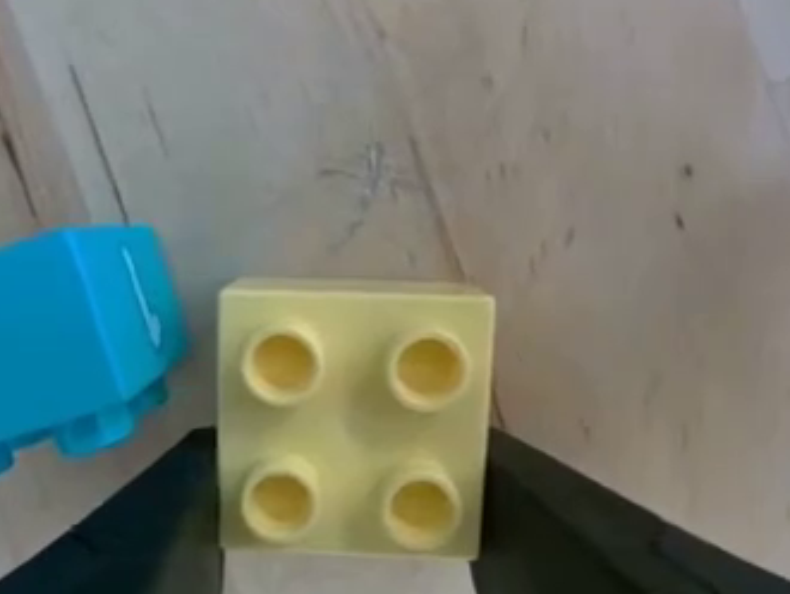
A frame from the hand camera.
In the camera on the hand, the yellow block seen at (355, 413) is how much up or down from the gripper center line?
1.7 centimetres up.
